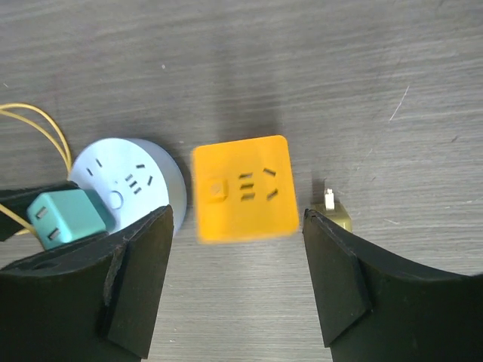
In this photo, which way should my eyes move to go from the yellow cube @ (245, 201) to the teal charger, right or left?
Left

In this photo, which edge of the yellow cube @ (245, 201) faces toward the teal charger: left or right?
Left

